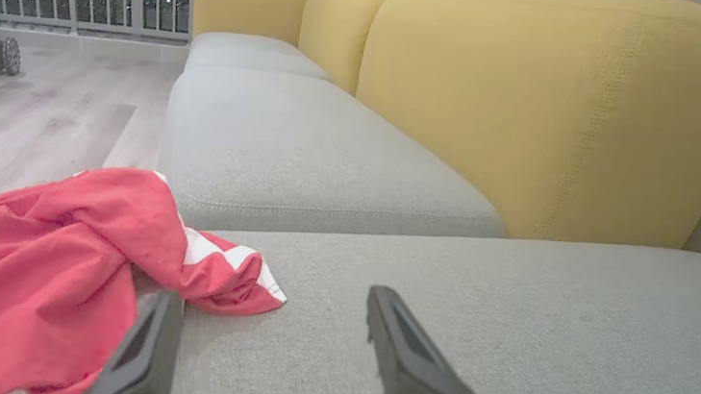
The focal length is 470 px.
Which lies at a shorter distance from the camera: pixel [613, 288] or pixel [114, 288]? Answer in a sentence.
In the comparison between pixel [613, 288] and pixel [114, 288], the closer to the camera is pixel [114, 288].
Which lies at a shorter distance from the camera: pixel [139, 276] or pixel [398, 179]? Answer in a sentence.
In the comparison between pixel [139, 276] and pixel [398, 179], the closer to the camera is pixel [139, 276].
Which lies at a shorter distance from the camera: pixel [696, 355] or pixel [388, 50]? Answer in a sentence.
In the comparison between pixel [696, 355] and pixel [388, 50], the closer to the camera is pixel [696, 355].
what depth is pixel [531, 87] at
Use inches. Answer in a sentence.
In this image, the depth of pixel [531, 87] is roughly 32.9 inches.
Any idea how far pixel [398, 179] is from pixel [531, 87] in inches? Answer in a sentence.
A straight line from pixel [398, 179] to pixel [531, 87] would be 10.5 inches long.
